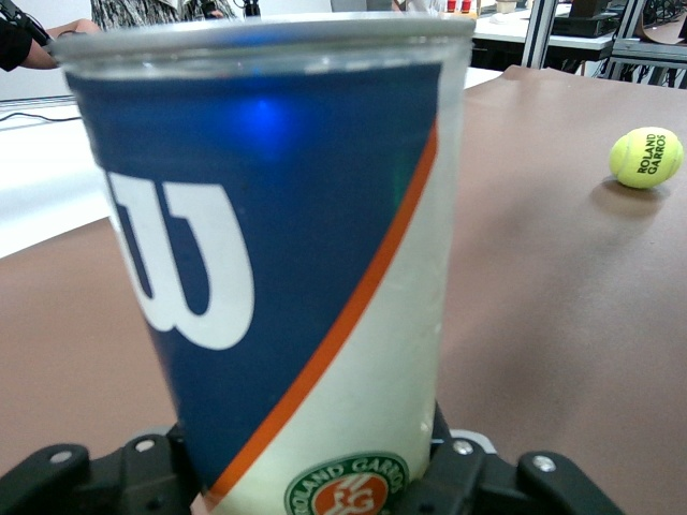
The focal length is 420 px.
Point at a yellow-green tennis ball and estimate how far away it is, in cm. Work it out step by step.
Position in the image: (647, 156)
Edges: (629, 132), (662, 182)
Size in the image = √((662 − 629)² + (182 − 132)²) = 60 px
True size ≈ 6.8 cm
Depth = focal length × true size / size in the image = 420 × 6.8 / 60 = 47.6 cm
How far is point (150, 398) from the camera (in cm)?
26.0
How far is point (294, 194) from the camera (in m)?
0.063
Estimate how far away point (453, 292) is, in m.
0.338
